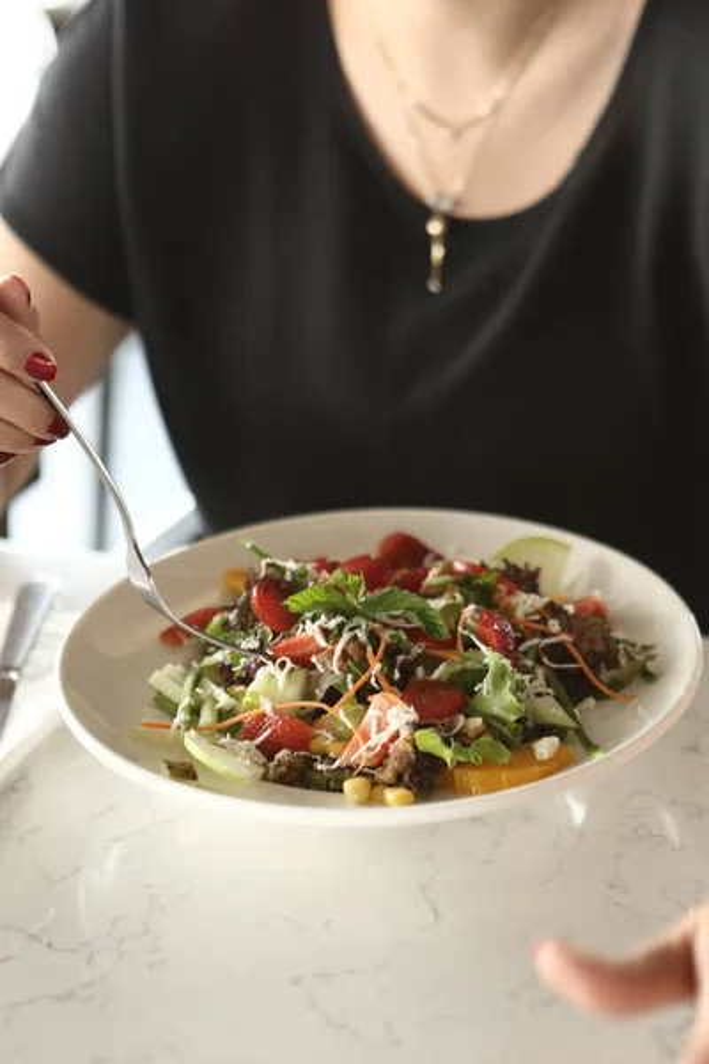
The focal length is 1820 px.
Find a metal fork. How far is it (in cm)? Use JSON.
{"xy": [133, 548], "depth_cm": 79.3}
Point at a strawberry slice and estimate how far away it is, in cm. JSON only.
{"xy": [277, 733], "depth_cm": 72.9}
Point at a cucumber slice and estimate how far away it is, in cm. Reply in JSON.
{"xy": [225, 758], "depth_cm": 71.2}
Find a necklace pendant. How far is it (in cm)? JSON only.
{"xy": [436, 242], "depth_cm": 97.1}
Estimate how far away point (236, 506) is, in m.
1.066
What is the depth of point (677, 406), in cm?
99.3
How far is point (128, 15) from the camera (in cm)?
98.5
